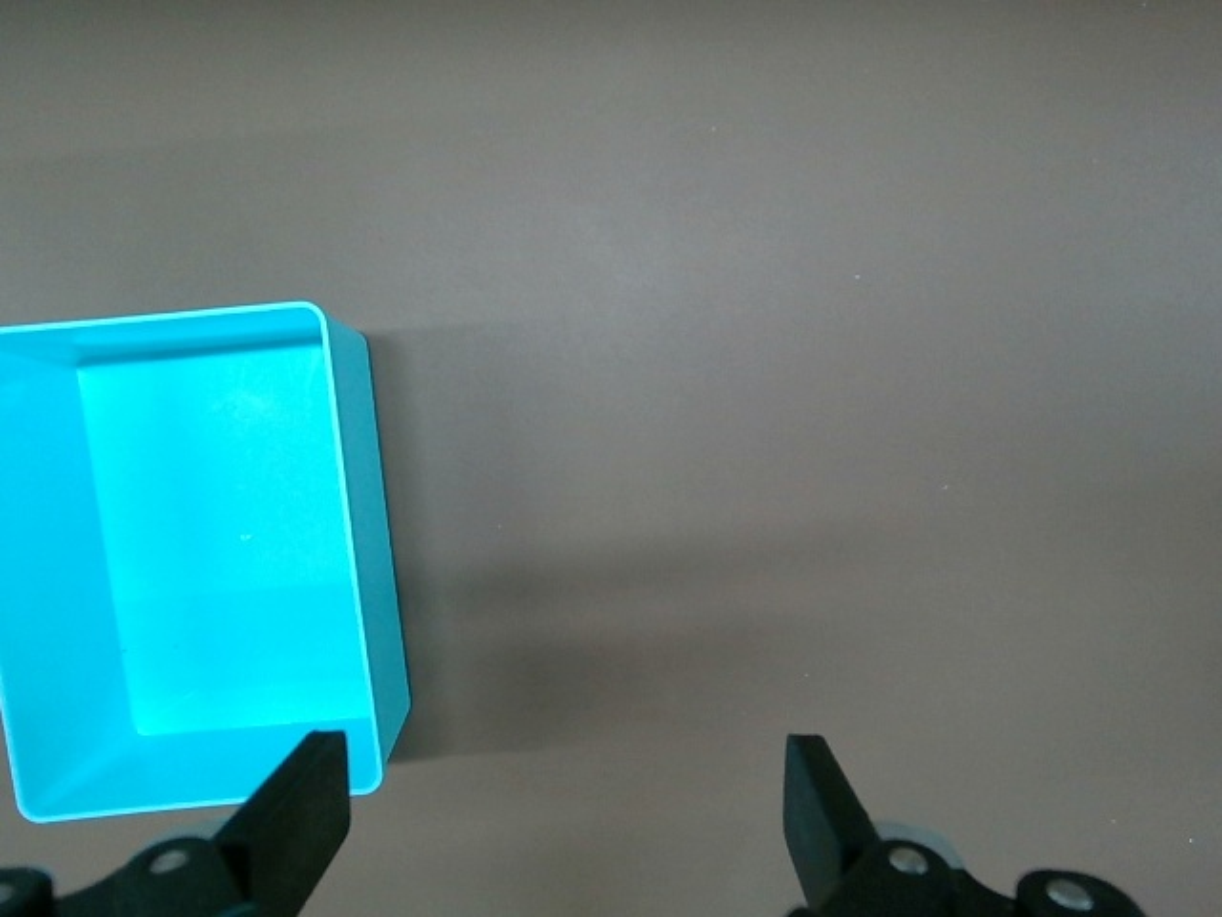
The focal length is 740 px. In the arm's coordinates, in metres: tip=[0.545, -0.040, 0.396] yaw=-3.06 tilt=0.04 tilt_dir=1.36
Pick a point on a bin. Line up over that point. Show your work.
Bin: pixel (375, 574)
Spot straight below the gripper: (606, 505)
Offset right in the picture ≈ -0.129 m
Offset up in the picture ≈ -0.027 m
Picture right, in the arm's axes = (cos(yaw), sin(yaw)) = (cos(-3.06), sin(-3.06)) = (-0.997, -0.082)
Picture up, in the arm's axes = (-sin(yaw), cos(yaw)) = (0.082, -0.997)
Move = offset right × picture right + offset up × picture up = -0.129 × (-0.997, -0.082) + (-0.027) × (0.082, -0.997) = (0.126, 0.037) m
Target = tip + move = (0.545, -0.040) + (0.126, 0.037) = (0.671, -0.003) m
Distance to move = √(0.126² + 0.037²) = 0.131 m
Lined up before the move (within 0.02 m)? 0.131 ≥ 0.02, so no
